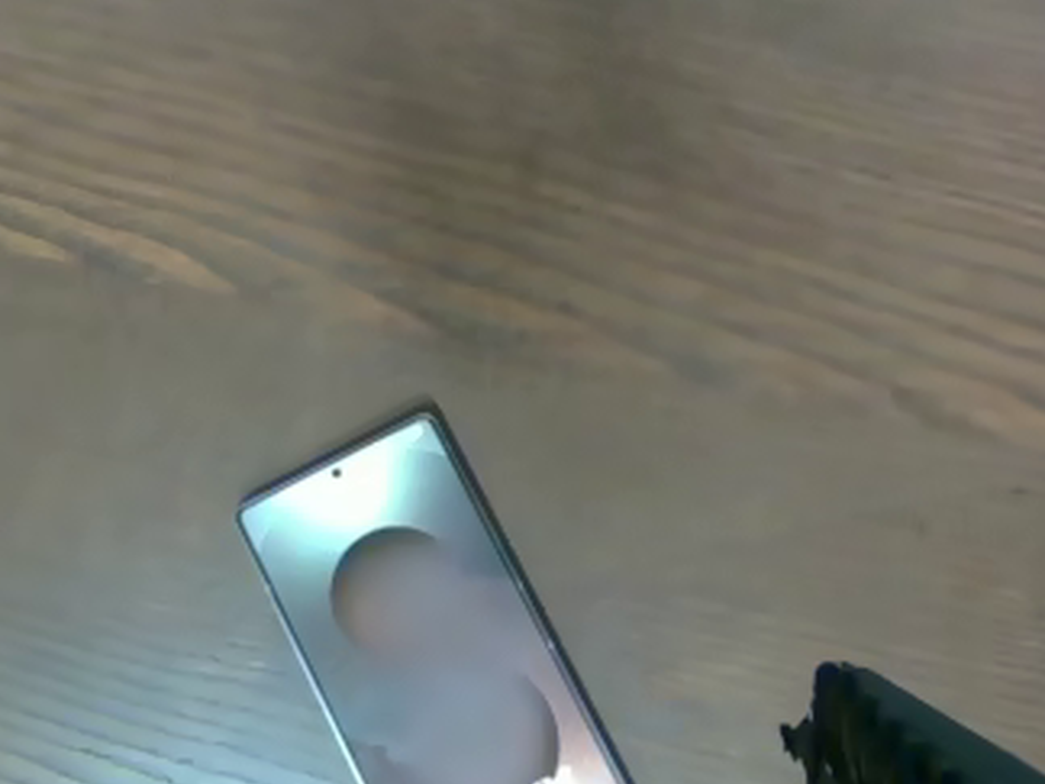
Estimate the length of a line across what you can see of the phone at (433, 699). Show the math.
Actual span ~ 8.1 cm
Endpoints: (339, 748), (555, 637)
Span in pixels = sqrt((555 - 339)**2 + (748 - 637)**2) = 243 px
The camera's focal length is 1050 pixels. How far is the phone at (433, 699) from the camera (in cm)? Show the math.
Distance from the camera = focal length * actual span / span in pixels = 1050 * 8.1 / 243 = 35.0 cm
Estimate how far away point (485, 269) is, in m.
0.39
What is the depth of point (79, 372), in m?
0.38
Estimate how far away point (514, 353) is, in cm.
38.1
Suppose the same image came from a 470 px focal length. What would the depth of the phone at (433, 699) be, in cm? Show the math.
Distance from the camera = focal length * actual span / span in pixels = 470 * 8.1 / 243 = 15.7 cm
